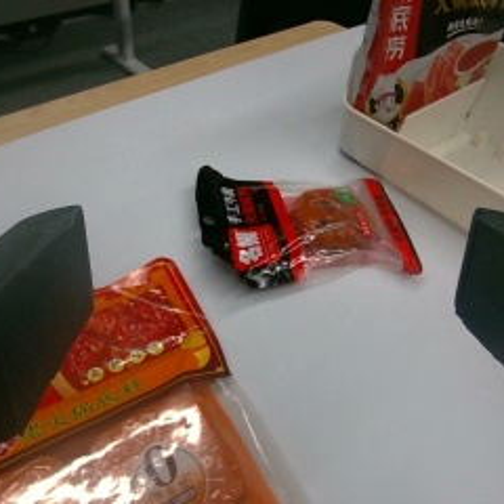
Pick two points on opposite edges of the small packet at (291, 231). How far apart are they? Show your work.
True span: about 15.1 cm
Endpoints: (199, 224), (411, 240)
Span in the image = sqrt((411 - 199)^2 + (240 - 224)^2) = 213 px
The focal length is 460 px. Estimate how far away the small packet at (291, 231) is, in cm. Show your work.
Distance = focal length * true span / span in the image = 460 * 15.1 / 213 = 32.6 cm
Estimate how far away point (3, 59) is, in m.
1.865
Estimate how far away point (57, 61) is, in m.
1.888
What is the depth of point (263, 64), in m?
0.535
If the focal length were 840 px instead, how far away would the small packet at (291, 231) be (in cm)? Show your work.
Distance = focal length * true span / span in the image = 840 * 15.1 / 213 = 59.5 cm
